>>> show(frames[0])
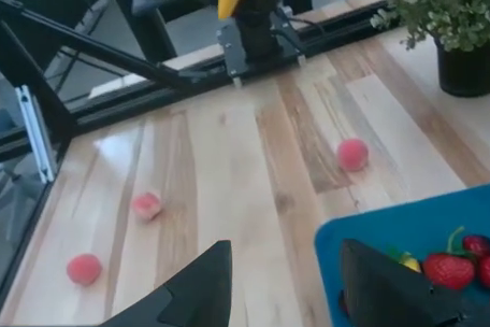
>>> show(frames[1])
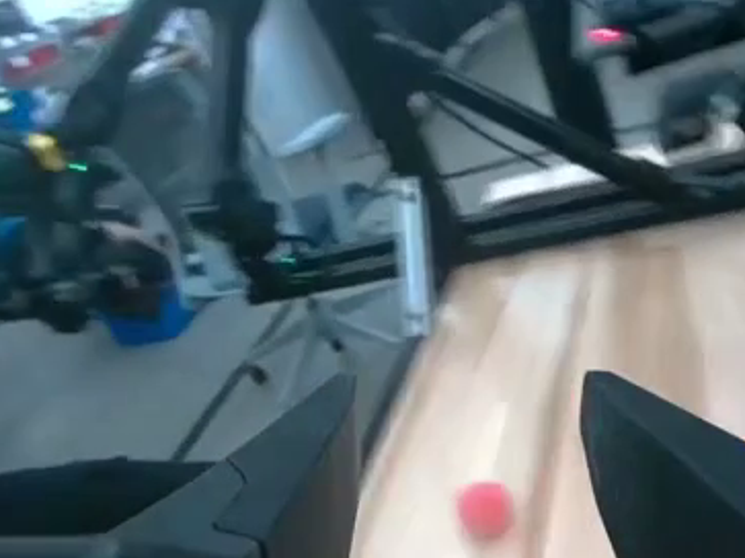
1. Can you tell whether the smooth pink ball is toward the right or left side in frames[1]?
Right
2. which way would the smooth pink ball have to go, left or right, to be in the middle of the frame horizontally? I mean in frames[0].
Left
